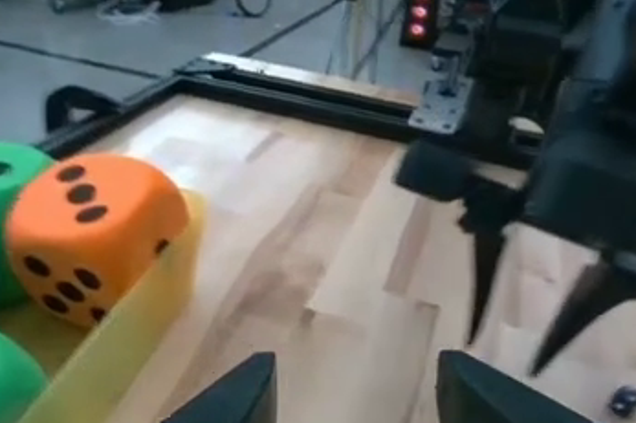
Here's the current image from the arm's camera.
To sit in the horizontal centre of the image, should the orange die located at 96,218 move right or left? right
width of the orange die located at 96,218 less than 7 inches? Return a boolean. true
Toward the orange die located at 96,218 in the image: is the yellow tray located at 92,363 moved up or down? up
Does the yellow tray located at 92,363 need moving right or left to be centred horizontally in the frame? right
